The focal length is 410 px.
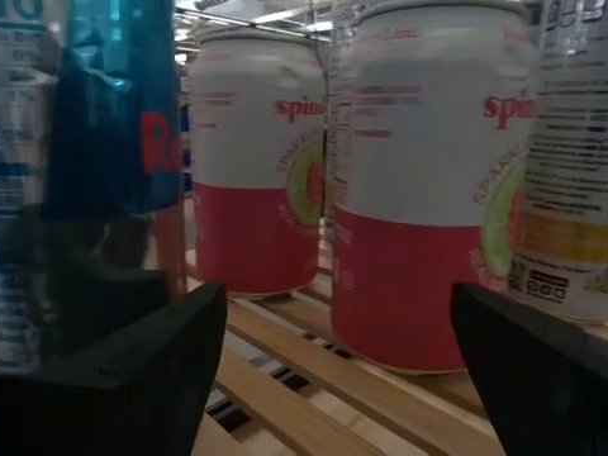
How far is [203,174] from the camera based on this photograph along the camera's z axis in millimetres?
191

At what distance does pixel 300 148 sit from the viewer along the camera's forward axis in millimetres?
188

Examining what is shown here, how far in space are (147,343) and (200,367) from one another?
0.022 m

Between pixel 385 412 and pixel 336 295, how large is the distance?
48 millimetres

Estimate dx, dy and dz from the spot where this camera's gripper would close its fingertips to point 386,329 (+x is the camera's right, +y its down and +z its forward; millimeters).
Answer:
(17, 15, 32)

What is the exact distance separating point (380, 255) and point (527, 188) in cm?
9.6

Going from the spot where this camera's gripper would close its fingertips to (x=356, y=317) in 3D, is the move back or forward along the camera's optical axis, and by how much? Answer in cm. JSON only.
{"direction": "forward", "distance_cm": 3.9}

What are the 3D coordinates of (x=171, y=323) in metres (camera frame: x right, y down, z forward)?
(-0.025, 0.018, 0.077)

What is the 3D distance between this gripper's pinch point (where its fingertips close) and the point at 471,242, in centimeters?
4.9

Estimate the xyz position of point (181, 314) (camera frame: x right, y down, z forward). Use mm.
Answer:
(-24, 17, 81)

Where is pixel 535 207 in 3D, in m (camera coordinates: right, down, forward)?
(0.105, -0.009, 0.184)

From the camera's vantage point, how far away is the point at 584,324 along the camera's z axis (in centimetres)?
18.0

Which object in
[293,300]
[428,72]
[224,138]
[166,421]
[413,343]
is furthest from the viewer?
[293,300]

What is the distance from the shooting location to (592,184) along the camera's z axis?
0.164 metres

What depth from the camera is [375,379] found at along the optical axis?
138mm

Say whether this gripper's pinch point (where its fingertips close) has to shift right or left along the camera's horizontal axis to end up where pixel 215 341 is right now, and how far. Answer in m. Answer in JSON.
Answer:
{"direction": "left", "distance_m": 0.032}

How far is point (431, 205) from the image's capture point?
0.125 meters

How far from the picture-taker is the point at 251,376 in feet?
0.451

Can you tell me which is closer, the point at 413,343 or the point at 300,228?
the point at 413,343

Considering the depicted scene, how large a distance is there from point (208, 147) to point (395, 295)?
0.105 meters

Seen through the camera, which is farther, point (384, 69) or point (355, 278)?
point (355, 278)

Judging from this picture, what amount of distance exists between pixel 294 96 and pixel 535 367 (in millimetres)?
140

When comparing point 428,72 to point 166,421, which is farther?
point 428,72

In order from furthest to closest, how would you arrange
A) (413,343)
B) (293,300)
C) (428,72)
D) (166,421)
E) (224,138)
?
(293,300) > (224,138) > (413,343) > (428,72) > (166,421)

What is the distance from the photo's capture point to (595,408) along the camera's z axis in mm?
61

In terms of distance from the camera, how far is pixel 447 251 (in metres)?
0.129

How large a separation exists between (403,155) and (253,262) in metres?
0.100
